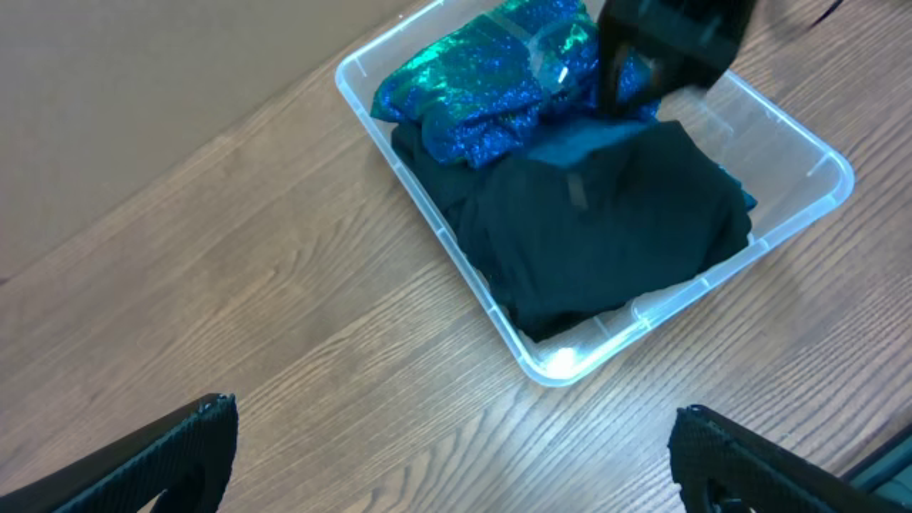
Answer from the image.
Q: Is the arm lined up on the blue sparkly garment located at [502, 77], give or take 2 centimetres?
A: nope
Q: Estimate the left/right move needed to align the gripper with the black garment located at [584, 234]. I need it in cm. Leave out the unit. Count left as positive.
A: -9.6
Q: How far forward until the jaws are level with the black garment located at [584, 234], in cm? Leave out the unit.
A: 25.2
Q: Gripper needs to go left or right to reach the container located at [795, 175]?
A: right
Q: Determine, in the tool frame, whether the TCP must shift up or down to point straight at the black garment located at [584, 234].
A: down
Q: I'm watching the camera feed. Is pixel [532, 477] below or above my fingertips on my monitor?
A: below
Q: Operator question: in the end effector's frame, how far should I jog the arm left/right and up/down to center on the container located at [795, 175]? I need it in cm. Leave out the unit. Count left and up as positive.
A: [-26.8, -2.9]
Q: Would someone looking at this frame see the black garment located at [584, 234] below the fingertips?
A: nope
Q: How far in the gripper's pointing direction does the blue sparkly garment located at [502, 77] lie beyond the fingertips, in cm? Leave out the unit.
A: 36.1
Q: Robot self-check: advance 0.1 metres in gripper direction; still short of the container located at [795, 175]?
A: yep
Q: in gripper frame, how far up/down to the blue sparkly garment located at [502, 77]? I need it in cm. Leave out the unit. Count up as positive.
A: 3.6
